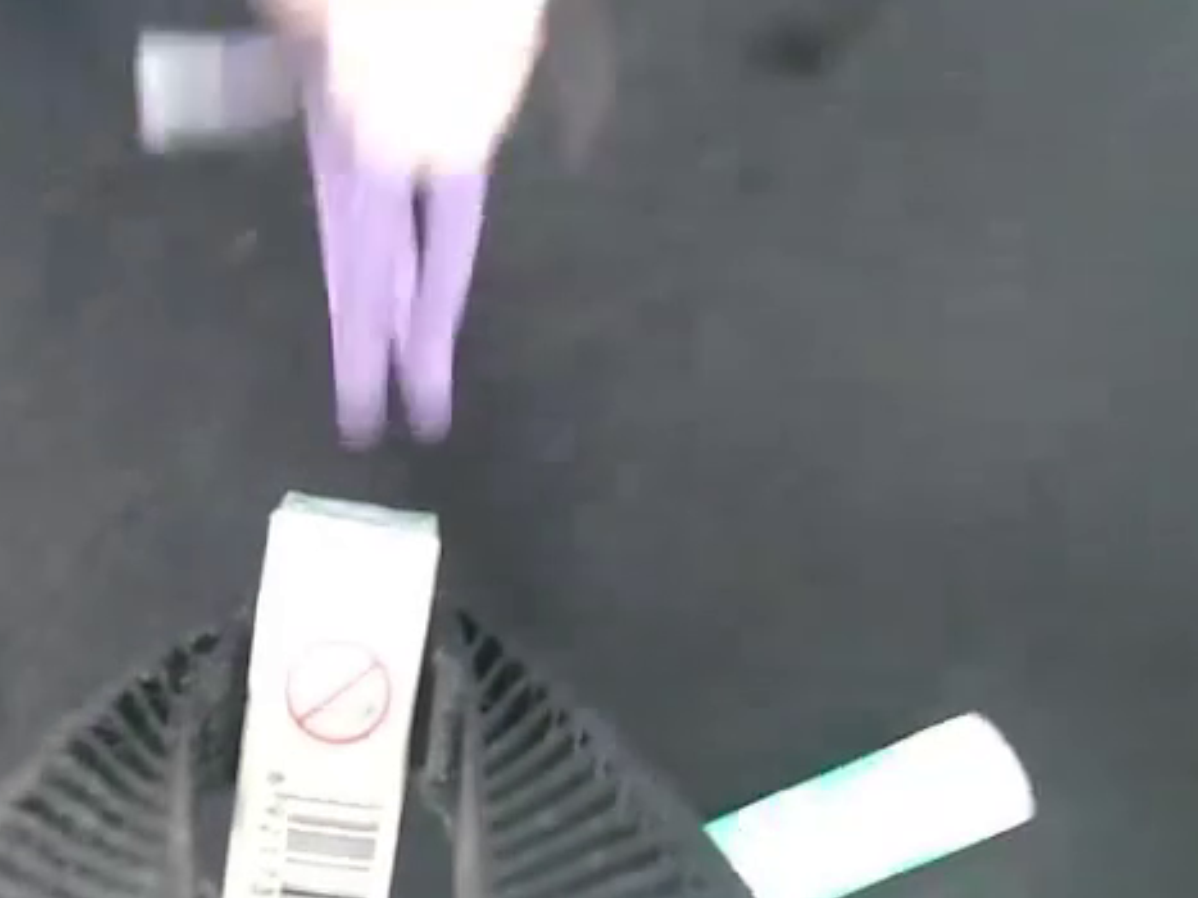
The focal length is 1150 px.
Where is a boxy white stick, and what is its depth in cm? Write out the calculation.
Pixel: (321, 786)
Opposite edges: (234, 798), (398, 823)
Apparent size = √((398 - 234)² + (823 - 798)²) = 166 px
True size ≈ 1.9 cm
Distance from the camera = focal length × true size / apparent size = 1150 × 1.9 / 166 = 13.2 cm
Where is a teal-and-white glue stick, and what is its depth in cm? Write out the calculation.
Pixel: (876, 814)
Opposite edges: (851, 763), (898, 874)
Apparent size = √((898 - 851)² + (874 - 763)²) = 121 px
True size ≈ 2.1 cm
Distance from the camera = focal length × true size / apparent size = 1150 × 2.1 / 121 = 20.0 cm
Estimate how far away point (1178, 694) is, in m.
0.21
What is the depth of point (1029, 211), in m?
0.20
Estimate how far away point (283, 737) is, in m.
0.13
